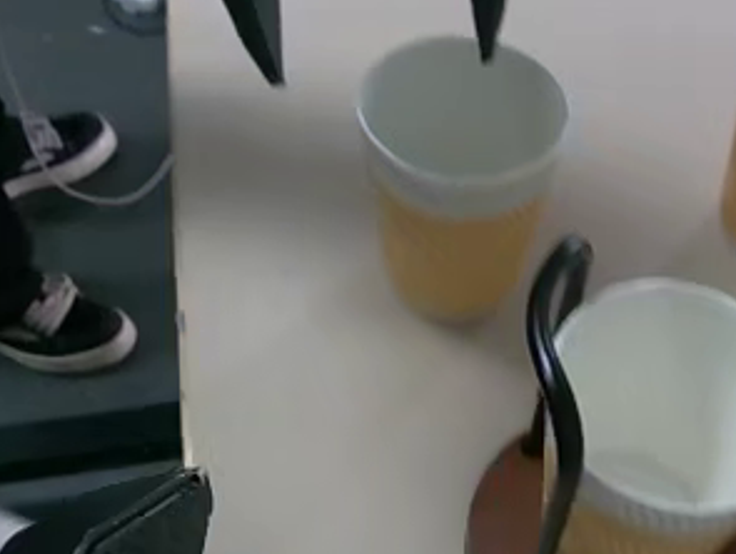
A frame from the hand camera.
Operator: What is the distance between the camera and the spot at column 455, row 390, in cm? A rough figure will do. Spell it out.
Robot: Thirty-seven centimetres.
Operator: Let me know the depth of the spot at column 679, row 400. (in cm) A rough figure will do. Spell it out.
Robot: Twenty-nine centimetres.
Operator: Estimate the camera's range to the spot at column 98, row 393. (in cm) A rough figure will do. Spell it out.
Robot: One hundred thirty-six centimetres.
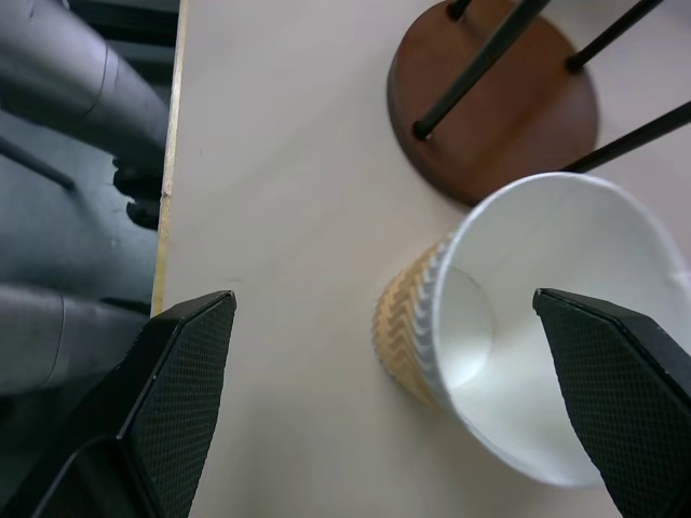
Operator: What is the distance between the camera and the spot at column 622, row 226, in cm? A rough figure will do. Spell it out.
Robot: Twelve centimetres.
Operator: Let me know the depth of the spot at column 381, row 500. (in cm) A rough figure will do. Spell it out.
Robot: Sixteen centimetres.
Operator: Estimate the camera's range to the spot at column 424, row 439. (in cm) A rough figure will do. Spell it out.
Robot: Seventeen centimetres.
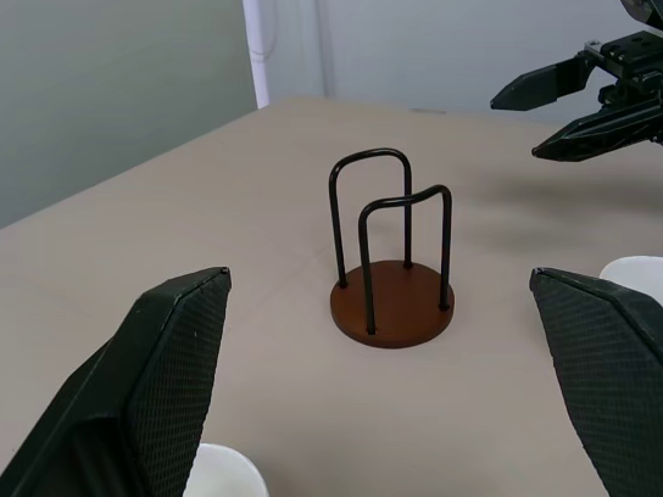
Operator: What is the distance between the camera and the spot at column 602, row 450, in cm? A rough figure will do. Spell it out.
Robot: Eight centimetres.
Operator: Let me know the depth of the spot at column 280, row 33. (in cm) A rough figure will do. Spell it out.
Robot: One hundred nine centimetres.
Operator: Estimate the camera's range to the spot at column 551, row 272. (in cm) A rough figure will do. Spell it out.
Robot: Ten centimetres.
